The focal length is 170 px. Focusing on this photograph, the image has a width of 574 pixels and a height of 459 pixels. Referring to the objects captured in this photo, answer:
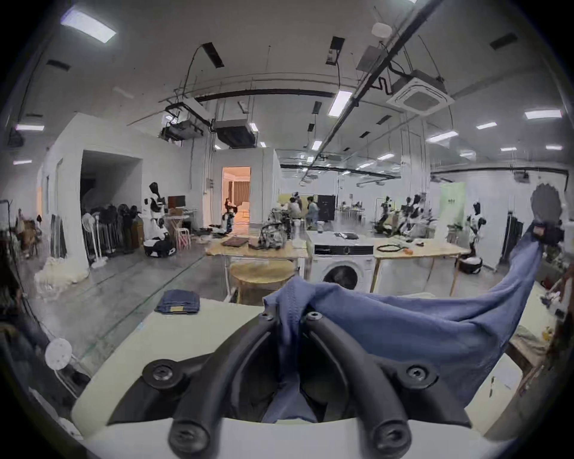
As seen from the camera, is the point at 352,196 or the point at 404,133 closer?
the point at 404,133

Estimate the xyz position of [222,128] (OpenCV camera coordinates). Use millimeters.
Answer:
(-1949, -3059, 4292)

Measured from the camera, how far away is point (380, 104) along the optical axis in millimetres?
4717

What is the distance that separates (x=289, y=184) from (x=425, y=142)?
6.766 m

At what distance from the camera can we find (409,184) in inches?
209.48

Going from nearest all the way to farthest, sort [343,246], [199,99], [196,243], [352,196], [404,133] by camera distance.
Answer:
[343,246], [199,99], [196,243], [404,133], [352,196]

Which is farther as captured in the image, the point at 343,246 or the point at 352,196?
the point at 352,196

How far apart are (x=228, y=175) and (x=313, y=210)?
3.659 meters

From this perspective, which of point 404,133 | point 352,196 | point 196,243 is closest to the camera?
point 196,243

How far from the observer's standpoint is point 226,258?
5.633ft

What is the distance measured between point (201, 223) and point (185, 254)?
2510mm

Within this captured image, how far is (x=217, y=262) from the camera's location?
3.033 metres

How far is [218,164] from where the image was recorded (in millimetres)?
5919

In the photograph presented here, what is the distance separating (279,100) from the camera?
18.036ft

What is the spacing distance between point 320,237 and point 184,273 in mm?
2228

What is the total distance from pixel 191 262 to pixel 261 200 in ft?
12.630

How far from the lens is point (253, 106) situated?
5913mm

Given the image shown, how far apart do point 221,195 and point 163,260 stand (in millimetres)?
3832

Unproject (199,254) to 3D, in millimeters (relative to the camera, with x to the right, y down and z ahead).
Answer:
(-1933, 533, 3409)

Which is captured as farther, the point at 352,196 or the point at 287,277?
the point at 352,196

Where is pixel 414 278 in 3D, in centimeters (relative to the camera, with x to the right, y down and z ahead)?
(227.0, 86.8, 242.6)

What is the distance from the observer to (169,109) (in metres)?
2.962

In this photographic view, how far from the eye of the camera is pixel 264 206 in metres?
6.245
